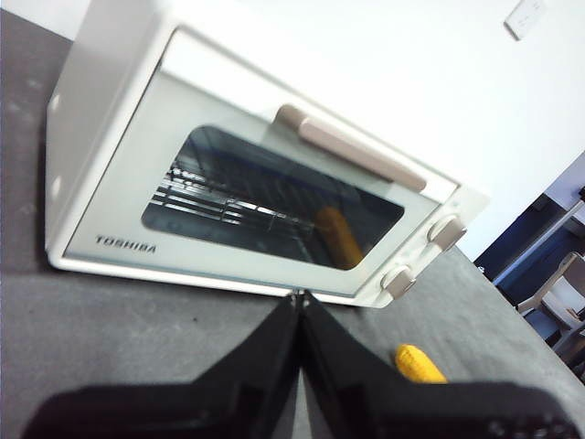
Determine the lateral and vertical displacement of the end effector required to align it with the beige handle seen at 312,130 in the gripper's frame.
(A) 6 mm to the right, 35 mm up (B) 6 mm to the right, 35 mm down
(A)
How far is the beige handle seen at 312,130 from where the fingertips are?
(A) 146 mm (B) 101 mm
(A)
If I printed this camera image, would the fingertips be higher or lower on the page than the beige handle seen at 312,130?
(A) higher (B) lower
(B)
